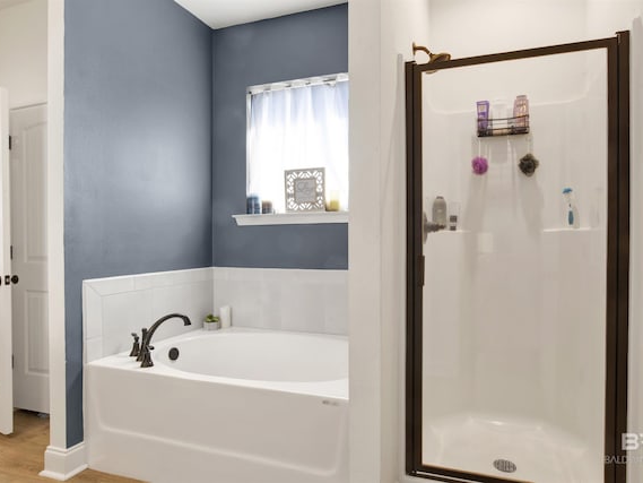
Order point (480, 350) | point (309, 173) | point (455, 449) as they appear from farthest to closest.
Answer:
point (309, 173), point (480, 350), point (455, 449)

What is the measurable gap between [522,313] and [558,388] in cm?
41

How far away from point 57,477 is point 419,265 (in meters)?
2.08

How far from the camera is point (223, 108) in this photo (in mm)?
3369

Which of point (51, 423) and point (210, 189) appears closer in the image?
point (51, 423)

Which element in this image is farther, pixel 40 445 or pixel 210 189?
pixel 210 189

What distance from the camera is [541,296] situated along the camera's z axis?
2.29m

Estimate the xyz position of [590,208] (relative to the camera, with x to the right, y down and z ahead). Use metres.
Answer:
(1.25, -0.15, 1.97)

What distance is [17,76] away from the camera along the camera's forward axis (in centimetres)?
314

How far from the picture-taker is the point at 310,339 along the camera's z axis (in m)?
2.89

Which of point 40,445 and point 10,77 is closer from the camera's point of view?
point 40,445

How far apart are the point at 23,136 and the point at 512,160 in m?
3.21

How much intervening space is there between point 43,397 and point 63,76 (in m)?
2.11

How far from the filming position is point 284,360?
294 cm

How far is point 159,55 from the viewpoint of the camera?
2912mm

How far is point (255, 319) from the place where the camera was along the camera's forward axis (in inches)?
127

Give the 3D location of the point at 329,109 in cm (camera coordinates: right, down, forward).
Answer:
(6, -93, 306)

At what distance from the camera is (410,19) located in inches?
86.6

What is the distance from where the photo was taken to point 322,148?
3081 millimetres

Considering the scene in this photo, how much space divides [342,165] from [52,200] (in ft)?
5.67

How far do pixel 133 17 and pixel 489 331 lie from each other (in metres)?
2.84

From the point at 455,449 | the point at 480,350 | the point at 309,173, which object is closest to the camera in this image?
the point at 455,449

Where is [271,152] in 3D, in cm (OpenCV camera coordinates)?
(-37, -66, 324)
